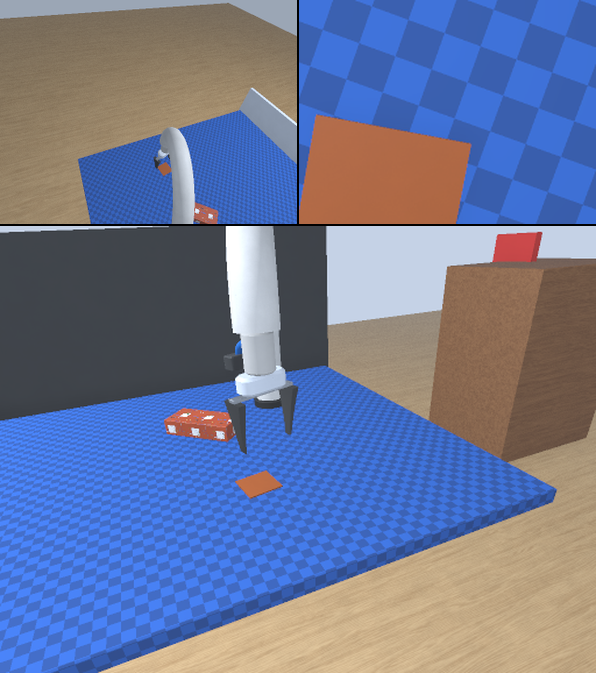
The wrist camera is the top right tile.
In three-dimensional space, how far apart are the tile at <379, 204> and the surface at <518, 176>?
Approx. 5.9 centimeters.
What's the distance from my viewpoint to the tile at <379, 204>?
Approx. 20.2 centimeters.
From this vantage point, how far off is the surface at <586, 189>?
Approx. 20.6 centimeters.
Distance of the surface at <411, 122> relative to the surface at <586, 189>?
Approx. 7.9 centimeters.
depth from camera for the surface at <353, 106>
Approx. 20.3 centimeters.
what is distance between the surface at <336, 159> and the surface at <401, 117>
Approx. 3.2 centimeters.
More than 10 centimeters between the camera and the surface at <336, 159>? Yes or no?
Yes.
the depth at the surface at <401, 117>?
Approx. 20.3 centimeters.
